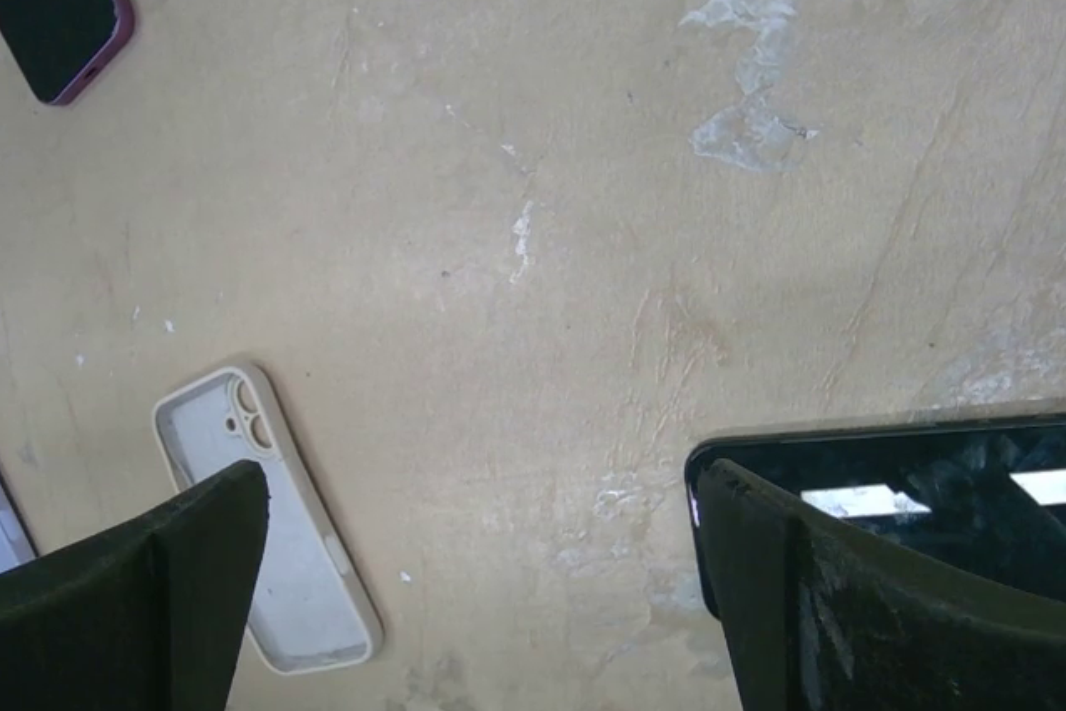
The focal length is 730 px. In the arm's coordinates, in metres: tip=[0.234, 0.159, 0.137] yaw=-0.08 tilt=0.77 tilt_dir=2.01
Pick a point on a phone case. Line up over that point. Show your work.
Phone case: at (218, 422)
Going straight down, the gripper lands at: (639, 365)
Error right in the image: about -0.200 m
Error up in the image: about -0.043 m
Image right, in the arm's axes = (cos(yaw), sin(yaw)) = (cos(-0.08), sin(-0.08)) = (0.997, -0.080)
Image up, in the arm's axes = (-sin(yaw), cos(yaw)) = (0.080, 0.997)
Move = error right * image right + error up * image up = -0.200 * (0.997, -0.080) + (-0.043) * (0.080, 0.997) = (-0.203, -0.027) m
Goal = tip + move = (0.234, 0.159) + (-0.203, -0.027) = (0.031, 0.132) m
Distance to move = sqrt((-0.203)^2 + (-0.027)^2) = 0.205 m
Lined up before the move (within 0.02 m)? 0.205 >= 0.02, so no
